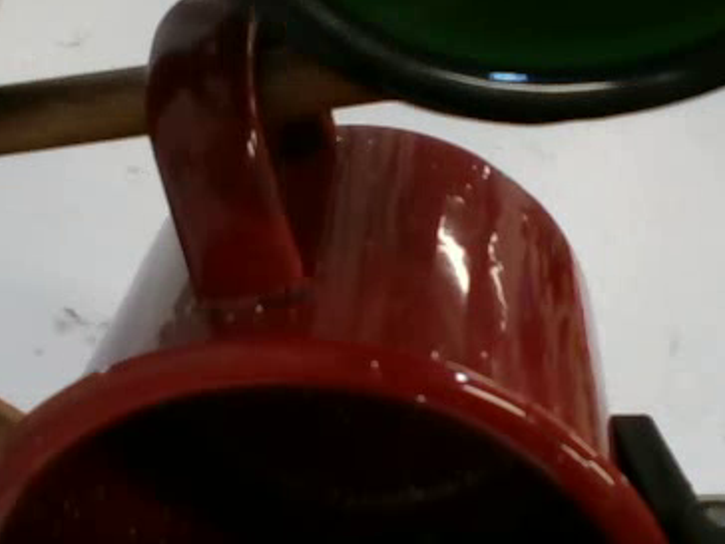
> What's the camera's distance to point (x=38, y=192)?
39.5 centimetres.
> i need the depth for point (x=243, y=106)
13.5 centimetres.
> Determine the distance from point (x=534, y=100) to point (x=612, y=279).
37.6 centimetres.
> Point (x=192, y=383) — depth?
13.0 centimetres.
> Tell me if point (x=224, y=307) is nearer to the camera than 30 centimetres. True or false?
True.
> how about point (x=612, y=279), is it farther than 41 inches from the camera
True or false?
False.
